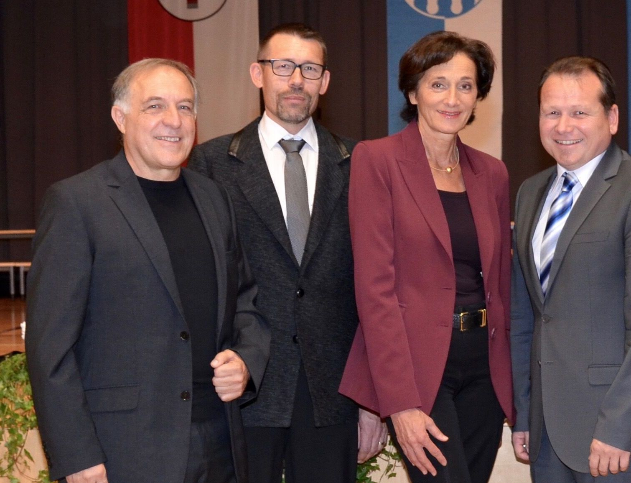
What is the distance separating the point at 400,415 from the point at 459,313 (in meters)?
0.29

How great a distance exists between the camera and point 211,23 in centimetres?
1065

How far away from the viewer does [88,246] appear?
8.37ft

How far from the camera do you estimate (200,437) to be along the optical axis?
103 inches

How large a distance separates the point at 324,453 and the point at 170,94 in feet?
3.18

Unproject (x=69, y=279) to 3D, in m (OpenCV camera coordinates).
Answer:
(-0.52, 0.08, 2.52)

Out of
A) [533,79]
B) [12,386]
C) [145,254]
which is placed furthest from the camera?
[533,79]

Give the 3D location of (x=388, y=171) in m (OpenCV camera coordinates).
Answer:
(0.18, -0.17, 2.76)

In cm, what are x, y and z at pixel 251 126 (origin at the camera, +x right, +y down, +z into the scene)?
(-16, -30, 304)

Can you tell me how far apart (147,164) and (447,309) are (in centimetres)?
77

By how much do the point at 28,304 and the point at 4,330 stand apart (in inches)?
187

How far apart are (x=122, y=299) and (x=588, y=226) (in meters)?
1.07

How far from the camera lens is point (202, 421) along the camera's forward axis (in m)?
2.64

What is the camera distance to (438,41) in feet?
9.07

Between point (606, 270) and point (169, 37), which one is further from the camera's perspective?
point (169, 37)

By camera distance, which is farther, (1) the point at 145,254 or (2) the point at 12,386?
(2) the point at 12,386

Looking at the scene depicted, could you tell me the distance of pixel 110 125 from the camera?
11130 mm

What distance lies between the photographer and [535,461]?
9.09 feet

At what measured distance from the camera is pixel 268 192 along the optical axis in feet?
9.59

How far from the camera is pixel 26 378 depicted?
3344 mm

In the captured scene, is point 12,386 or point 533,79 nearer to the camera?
point 12,386

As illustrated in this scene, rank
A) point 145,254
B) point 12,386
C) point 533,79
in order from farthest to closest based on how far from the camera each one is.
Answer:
point 533,79 > point 12,386 > point 145,254

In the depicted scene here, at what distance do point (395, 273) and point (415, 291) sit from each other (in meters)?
0.07
